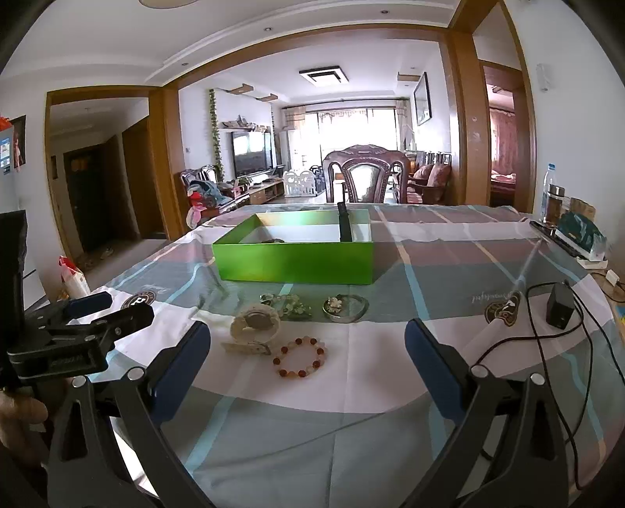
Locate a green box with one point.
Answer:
(293, 260)

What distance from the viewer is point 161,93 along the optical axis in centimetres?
237.3

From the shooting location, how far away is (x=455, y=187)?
210.0 centimetres

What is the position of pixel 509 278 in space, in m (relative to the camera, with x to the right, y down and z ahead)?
(0.368, 0.045, 0.327)

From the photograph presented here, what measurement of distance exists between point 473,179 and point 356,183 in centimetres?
153.9

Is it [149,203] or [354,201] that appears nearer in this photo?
[354,201]

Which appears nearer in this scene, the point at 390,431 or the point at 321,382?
the point at 390,431

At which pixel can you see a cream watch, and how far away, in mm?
(254, 326), 285 mm

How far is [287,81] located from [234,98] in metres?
1.106

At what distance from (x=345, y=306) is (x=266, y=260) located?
0.487ft

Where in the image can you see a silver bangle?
(346,307)

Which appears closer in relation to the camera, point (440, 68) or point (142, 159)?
point (440, 68)

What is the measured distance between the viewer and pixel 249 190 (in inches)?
166.19

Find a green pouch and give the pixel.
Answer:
(578, 235)

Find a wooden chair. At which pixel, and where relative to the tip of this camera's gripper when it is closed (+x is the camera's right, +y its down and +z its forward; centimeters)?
(365, 180), offset (28.3, -41.0, 102.5)

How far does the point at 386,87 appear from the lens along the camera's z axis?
425.4 centimetres

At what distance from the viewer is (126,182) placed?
10.501 ft

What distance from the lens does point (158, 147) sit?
8.819 ft

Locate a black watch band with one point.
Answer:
(345, 226)

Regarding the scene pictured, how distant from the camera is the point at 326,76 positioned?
3601mm

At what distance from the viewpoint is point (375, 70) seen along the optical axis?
3306 mm

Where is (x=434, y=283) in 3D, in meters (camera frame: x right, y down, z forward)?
(0.204, 0.049, 0.356)

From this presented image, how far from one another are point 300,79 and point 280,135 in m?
1.928
